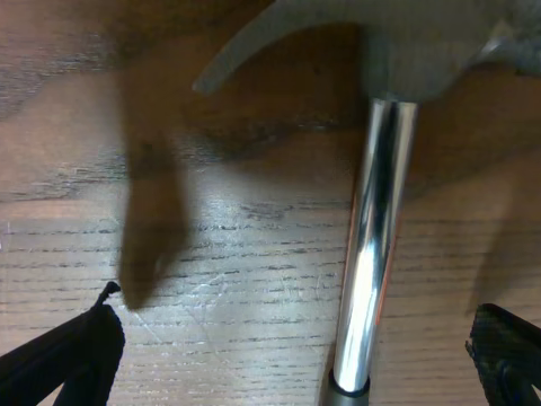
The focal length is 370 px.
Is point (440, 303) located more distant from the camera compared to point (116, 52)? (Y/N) Y
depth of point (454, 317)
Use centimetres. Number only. 9.9
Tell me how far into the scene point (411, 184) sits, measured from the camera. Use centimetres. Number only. 8.2
